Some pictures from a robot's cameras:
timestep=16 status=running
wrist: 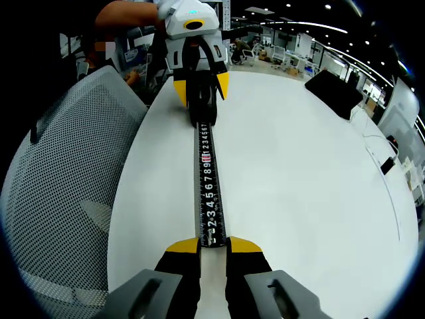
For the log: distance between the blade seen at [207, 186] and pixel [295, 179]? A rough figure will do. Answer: approximately 12 centimetres
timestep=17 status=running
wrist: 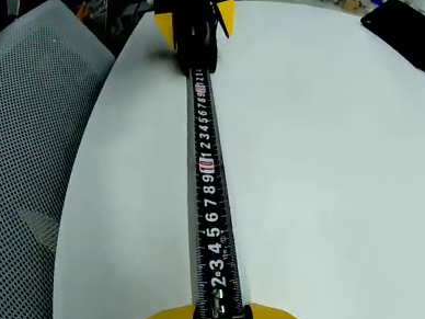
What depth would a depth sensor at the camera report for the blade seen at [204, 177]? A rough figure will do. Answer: approximately 16 centimetres
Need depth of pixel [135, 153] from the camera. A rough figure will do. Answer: approximately 19 centimetres
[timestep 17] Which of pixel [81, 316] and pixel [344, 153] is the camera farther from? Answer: pixel [344, 153]
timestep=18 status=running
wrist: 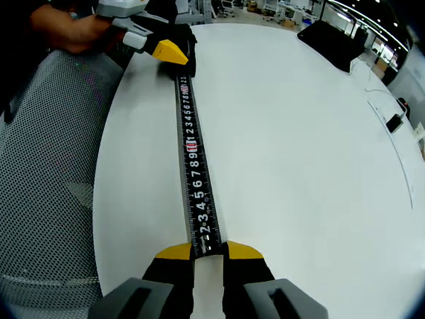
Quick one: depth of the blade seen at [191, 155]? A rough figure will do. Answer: approximately 15 centimetres
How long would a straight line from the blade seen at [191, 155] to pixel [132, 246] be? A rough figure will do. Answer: approximately 11 centimetres
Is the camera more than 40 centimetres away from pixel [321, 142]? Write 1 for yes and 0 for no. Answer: 0
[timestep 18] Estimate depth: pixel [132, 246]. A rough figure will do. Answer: approximately 12 centimetres
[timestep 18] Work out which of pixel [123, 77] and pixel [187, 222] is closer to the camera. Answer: pixel [187, 222]
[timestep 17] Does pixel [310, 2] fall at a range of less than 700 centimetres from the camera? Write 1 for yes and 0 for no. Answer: 1
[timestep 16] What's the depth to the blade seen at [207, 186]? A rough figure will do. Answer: approximately 15 centimetres
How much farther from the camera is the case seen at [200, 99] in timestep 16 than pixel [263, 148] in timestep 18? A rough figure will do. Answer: 4 centimetres
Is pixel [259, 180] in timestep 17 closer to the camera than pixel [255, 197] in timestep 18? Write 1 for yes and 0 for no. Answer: 0
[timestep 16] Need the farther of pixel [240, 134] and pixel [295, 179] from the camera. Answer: pixel [240, 134]
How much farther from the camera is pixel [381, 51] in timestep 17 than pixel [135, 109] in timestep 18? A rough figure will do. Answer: 11 centimetres
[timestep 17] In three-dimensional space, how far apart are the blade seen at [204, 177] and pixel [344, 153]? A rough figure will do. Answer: approximately 12 centimetres
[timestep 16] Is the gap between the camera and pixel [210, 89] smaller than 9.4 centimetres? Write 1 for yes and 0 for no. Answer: 0
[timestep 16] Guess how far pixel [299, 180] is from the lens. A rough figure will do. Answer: approximately 16 centimetres
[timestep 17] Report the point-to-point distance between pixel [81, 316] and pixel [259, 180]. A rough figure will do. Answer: approximately 16 centimetres
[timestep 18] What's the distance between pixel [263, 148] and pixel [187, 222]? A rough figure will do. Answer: approximately 11 centimetres
